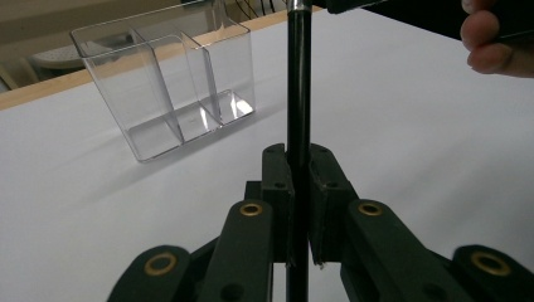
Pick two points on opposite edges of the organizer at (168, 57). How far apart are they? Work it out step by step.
Actual size ~ 12.3 cm
Opposite edges: (103, 99), (248, 33)
Size in pixels = sqrt((248 - 103)**2 + (99 - 33)**2) = 159 px
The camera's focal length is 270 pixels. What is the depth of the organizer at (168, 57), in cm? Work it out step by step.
Depth = focal length * actual size / size in pixels = 270 * 12.3 / 159 = 20.9 cm
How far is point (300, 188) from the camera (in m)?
0.082
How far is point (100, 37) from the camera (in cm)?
21.5
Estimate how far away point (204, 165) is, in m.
0.239
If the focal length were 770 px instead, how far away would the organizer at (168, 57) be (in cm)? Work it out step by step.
Depth = focal length * actual size / size in pixels = 770 * 12.3 / 159 = 59.6 cm
